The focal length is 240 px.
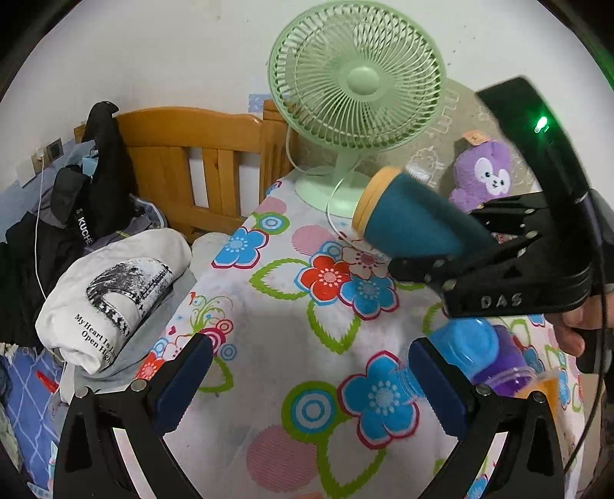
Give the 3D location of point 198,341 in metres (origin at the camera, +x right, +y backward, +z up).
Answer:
(-0.051, -0.097, -0.034)

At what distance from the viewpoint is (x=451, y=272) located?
0.382 feet

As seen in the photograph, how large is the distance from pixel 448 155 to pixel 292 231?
371mm

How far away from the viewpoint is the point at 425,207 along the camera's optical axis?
14.3 centimetres

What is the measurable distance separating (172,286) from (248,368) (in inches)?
12.59

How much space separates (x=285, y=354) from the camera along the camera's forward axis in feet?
0.677

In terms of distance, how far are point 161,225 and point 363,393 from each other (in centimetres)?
74.5

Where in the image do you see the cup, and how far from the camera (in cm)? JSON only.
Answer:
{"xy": [414, 219], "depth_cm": 14.4}

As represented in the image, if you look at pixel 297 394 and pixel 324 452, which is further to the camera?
pixel 297 394

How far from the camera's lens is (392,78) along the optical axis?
0.185 meters

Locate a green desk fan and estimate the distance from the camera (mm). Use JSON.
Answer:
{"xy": [356, 96], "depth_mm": 206}

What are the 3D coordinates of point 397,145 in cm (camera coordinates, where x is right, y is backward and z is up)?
(12.0, -27.4, 16.6)

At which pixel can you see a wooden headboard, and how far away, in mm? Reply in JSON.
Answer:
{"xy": [172, 131], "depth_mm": 454}

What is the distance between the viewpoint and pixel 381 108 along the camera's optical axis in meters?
0.216

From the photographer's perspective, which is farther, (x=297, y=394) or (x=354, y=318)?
(x=354, y=318)

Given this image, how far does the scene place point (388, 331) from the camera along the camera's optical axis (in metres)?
0.238

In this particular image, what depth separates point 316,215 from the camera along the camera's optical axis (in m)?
0.365

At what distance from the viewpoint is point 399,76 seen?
0.602 feet

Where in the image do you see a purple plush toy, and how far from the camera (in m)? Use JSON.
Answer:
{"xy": [483, 180], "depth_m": 0.328}

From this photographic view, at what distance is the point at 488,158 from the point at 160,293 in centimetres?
66.7

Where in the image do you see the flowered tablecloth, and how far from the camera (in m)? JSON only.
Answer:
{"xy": [291, 307], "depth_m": 0.243}

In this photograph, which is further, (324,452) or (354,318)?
(354,318)
